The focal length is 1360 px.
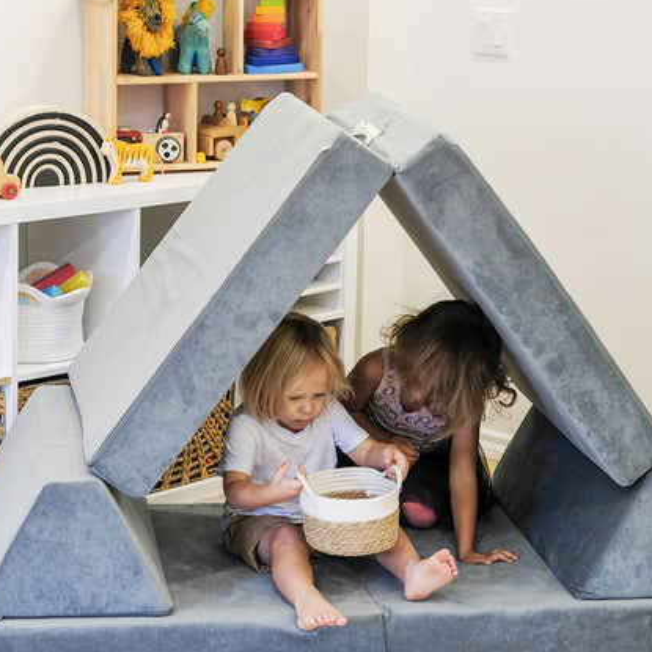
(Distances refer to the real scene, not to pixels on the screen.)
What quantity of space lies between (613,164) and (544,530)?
1043 millimetres

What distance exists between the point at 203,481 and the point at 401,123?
44.7 inches

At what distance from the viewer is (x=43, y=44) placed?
295 cm

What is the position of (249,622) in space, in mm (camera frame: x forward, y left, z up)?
(2036, 114, -441)

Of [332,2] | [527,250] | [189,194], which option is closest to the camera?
[527,250]

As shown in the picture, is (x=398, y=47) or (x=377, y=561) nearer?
(x=377, y=561)

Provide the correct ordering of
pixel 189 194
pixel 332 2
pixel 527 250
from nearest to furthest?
1. pixel 527 250
2. pixel 189 194
3. pixel 332 2

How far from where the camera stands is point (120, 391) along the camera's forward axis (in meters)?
2.09

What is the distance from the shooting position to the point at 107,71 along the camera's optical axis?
2.97m

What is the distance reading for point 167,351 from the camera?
2000 mm

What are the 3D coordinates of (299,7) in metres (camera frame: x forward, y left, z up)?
(3.34, 0.07, 0.79)

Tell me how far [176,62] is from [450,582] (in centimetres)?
152

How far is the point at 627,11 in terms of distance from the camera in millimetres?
2980

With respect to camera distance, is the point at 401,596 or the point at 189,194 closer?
the point at 401,596

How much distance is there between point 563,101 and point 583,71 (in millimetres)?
87

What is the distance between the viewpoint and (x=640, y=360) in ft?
10.2

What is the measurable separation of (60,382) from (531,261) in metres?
1.14

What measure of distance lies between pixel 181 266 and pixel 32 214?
1.69 feet

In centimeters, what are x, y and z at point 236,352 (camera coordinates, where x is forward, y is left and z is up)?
(198, 13, -4)

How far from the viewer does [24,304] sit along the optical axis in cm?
269

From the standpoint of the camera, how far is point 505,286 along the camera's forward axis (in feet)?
6.57

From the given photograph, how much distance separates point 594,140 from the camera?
10.1 feet

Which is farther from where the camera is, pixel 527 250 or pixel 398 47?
pixel 398 47
